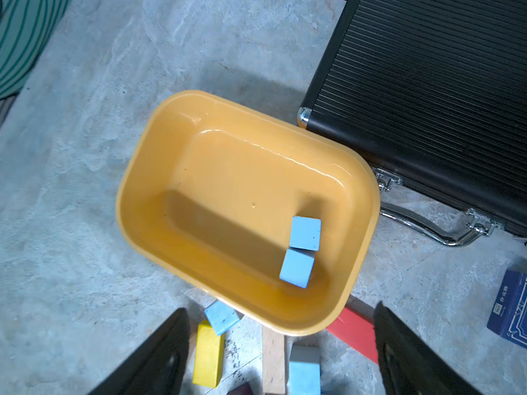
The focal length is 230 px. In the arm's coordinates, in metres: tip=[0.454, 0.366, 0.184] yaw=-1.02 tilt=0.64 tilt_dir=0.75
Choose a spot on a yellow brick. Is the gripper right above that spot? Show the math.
Yellow brick: at (209, 349)
Going straight down, the gripper lands at: (296, 269)
Offset right in the picture ≈ -0.100 m
Offset up in the picture ≈ -0.086 m
Picture right, in the arm's axes = (cos(yaw), sin(yaw)) = (cos(-1.02), sin(-1.02)) = (0.523, -0.852)
Picture up, in the arm's axes = (-sin(yaw), cos(yaw)) = (0.852, 0.523)
Move = offset right × picture right + offset up × picture up = -0.100 × (0.523, -0.852) + (-0.086) × (0.852, 0.523) = (-0.126, 0.040) m
New position = tip + move = (0.454, 0.366) + (-0.126, 0.040) = (0.328, 0.406) m
Length of the move = √((-0.126)² + 0.040²) = 0.132 m
Lined up (within 0.02 m)? 0.132 ≥ 0.02, so no
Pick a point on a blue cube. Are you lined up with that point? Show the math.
Blue cube: at (223, 316)
Going straight down, the gripper lands at: (296, 269)
Offset right in the picture ≈ -0.079 m
Offset up in the picture ≈ -0.048 m
Picture right, in the arm's axes = (cos(yaw), sin(yaw)) = (cos(-1.02), sin(-1.02)) = (0.523, -0.852)
Picture up, in the arm's axes = (-sin(yaw), cos(yaw)) = (0.852, 0.523)
Move = offset right × picture right + offset up × picture up = -0.079 × (0.523, -0.852) + (-0.048) × (0.852, 0.523) = (-0.082, 0.042) m
New position = tip + move = (0.454, 0.366) + (-0.082, 0.042) = (0.372, 0.408) m
Length of the move = √((-0.082)² + 0.042²) = 0.092 m
Lined up (within 0.02 m)? 0.092 ≥ 0.02, so no
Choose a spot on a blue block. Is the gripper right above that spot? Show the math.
Blue block: at (305, 226)
Going straight down, the gripper lands at: (296, 269)
Offset right in the picture ≈ 0.009 m
Offset up in the picture ≈ 0.040 m
Picture right, in the arm's axes = (cos(yaw), sin(yaw)) = (cos(-1.02), sin(-1.02)) = (0.523, -0.852)
Picture up, in the arm's axes = (-sin(yaw), cos(yaw)) = (0.852, 0.523)
Move = offset right × picture right + offset up × picture up = 0.009 × (0.523, -0.852) + 0.040 × (0.852, 0.523) = (0.039, 0.013) m
New position = tip + move = (0.454, 0.366) + (0.039, 0.013) = (0.493, 0.379) m
Length of the move = √(0.039² + 0.013²) = 0.041 m
Lined up (within 0.02 m)? 0.041 ≥ 0.02, so no
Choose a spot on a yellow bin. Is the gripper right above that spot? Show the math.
Yellow bin: at (227, 171)
Going straight down, the gripper lands at: (296, 269)
Offset right in the picture ≈ -0.087 m
Offset up in the picture ≈ 0.104 m
Picture right, in the arm's axes = (cos(yaw), sin(yaw)) = (cos(-1.02), sin(-1.02)) = (0.523, -0.852)
Picture up, in the arm's axes = (-sin(yaw), cos(yaw)) = (0.852, 0.523)
Move = offset right × picture right + offset up × picture up = -0.087 × (0.523, -0.852) + 0.104 × (0.852, 0.523) = (0.043, 0.129) m
New position = tip + move = (0.454, 0.366) + (0.043, 0.129) = (0.497, 0.495) m
Length of the move = √(0.043² + 0.129²) = 0.136 m
Lined up (within 0.02 m)? 0.136 ≥ 0.02, so no
